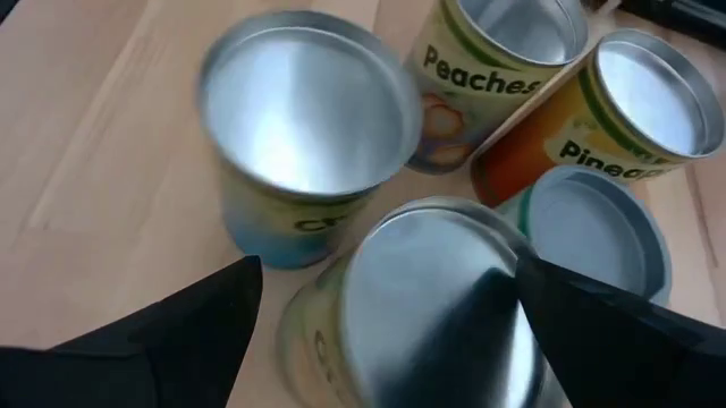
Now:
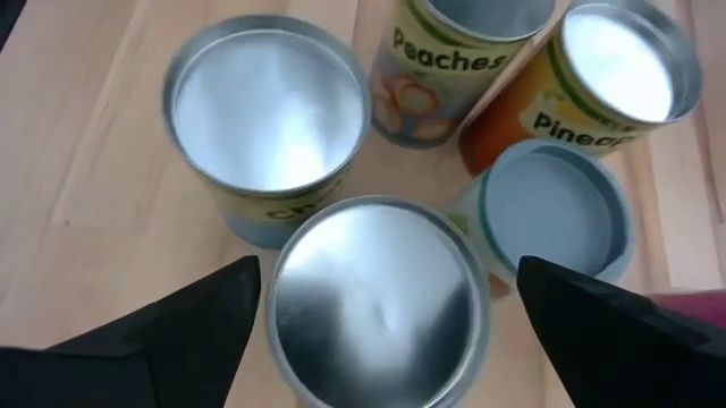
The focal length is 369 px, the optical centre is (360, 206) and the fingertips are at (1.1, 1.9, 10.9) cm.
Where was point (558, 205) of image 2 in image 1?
[594, 233]
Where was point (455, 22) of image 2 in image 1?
[498, 42]
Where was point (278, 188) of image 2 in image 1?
[321, 192]
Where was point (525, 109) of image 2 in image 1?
[552, 136]
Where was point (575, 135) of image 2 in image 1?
[604, 165]
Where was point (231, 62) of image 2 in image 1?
[270, 58]
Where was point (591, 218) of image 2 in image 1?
[623, 249]
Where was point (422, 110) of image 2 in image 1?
[444, 133]
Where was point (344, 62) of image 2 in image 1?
[389, 72]
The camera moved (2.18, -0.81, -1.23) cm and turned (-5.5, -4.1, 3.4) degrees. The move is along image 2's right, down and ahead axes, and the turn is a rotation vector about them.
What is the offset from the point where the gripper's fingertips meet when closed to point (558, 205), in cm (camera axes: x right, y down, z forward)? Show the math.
In image 1: (594, 233)
Lens distortion: small
Corrected for the turn = (594, 233) rotated by (5.5, 4.1, -3.4) degrees = (633, 183)
Disparity in x = 633 - 558 = 75 px
Pixels from centre = 633 - 360 = 273 px
Depth = (focal length * move right - pixels from centre * move ahead) / disparity = (369 * 2.18 - 273 * (-1.23)) / 75 = (804.42 - (-335.79)) / 75 = 1140.21 / 75 = 15.2 cm
Right of the camera = (x - centre x) * depth / focal length = (558 - 360) * 15.2 / 369 = 8.2 cm
Down from the camera = (y - centre y) * depth / focal length = (205 - 206) * 15.2 / 369 = 0.0 cm
Offset = (right, down, depth) - fingertips = (8.2, 0.0, 15.2) - (1.1, 1.9, 10.9) = (7.1, -1.9, 4.3) cm
Is that point where the fingertips would close? no
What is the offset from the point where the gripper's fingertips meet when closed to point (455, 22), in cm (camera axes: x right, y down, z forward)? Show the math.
In image 1: (498, 42)
Lens distortion: small
Corrected for the turn = (498, 42) rotated by (5.5, 4.1, -3.4) degrees = (525, -18)
Disparity in x = 525 - 455 = 70 px
Pixels from centre = 525 - 360 = 165 px
Depth = (focal length * move right - pixels from centre * move ahead) / disparity = (369 * 2.18 - 165 * (-1.23)) / 70 = (804.42 - (-202.95)) / 70 = 1007.37 / 70 = 14.4 cm
Right of the camera ~ 3.8 cm
Down from the camera ~ -7.3 cm
Offset = (right, down, depth) - fingertips = (3.8, -7.3, 14.4) - (1.1, 1.9, 10.9) = (2.7, -9.2, 3.5) cm
Is that point where the fingertips would close? no
